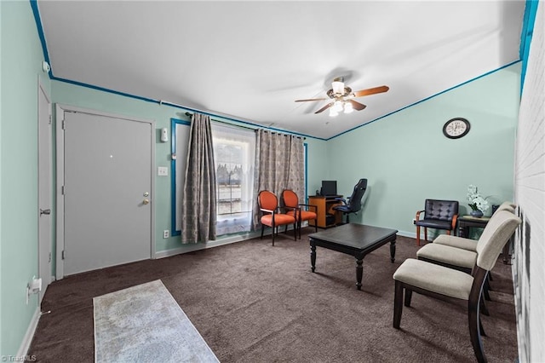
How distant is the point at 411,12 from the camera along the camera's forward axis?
6.84ft

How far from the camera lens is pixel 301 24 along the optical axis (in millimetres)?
2068

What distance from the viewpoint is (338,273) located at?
2729 millimetres

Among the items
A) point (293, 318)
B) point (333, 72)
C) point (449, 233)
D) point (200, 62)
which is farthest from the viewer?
point (449, 233)

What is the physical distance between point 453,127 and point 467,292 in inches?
143

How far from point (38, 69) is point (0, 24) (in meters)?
1.10

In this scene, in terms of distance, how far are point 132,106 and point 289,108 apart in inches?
94.9

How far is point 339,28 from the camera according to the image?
217cm

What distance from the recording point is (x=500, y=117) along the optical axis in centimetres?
356

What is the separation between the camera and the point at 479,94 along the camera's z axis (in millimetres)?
3723

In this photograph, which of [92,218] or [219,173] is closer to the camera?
[92,218]

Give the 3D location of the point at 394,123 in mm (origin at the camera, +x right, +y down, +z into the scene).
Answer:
(2595, -1221, 4680)

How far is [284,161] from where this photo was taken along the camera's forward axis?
4.89 metres

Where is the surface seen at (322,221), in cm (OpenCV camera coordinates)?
(114, 91, 505)

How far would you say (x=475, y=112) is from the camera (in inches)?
148

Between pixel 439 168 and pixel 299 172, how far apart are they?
271 cm

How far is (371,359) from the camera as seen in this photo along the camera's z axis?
4.68 ft

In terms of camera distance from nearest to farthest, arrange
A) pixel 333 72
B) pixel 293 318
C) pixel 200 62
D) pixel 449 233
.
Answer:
pixel 293 318, pixel 200 62, pixel 333 72, pixel 449 233

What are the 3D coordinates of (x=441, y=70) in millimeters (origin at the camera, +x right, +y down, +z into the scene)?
(2514, -1653, 3277)

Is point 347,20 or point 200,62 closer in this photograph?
point 347,20

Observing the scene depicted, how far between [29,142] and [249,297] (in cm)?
222

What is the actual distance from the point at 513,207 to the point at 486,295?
1084mm

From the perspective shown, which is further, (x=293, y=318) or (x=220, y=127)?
(x=220, y=127)
